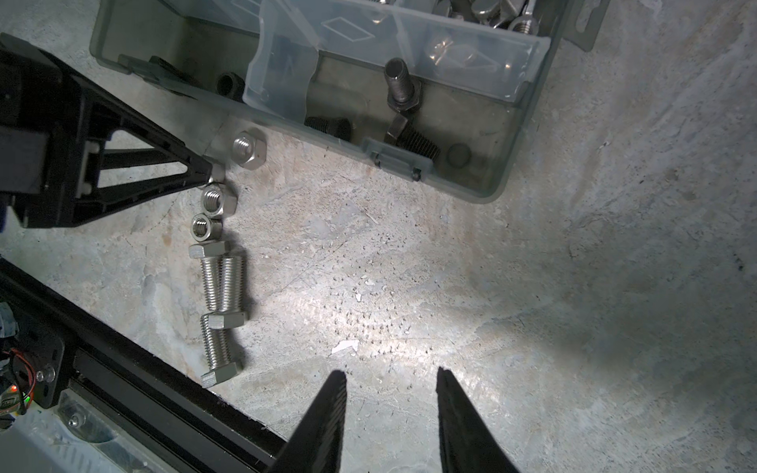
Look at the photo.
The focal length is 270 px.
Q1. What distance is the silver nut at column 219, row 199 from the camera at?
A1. 0.217 metres

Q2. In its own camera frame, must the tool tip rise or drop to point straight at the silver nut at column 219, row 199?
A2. up

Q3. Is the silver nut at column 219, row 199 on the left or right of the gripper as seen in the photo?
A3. left

